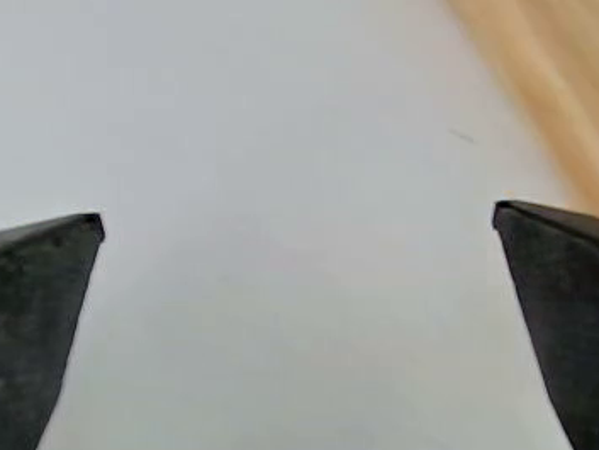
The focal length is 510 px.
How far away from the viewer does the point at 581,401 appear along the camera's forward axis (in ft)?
0.251

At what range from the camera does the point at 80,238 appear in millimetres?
86

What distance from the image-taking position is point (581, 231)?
78 millimetres

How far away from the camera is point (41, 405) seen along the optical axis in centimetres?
7.6

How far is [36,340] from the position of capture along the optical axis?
0.075m

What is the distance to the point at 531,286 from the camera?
0.091 m

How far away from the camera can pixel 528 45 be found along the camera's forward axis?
178 millimetres

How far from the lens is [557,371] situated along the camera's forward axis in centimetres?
8.3
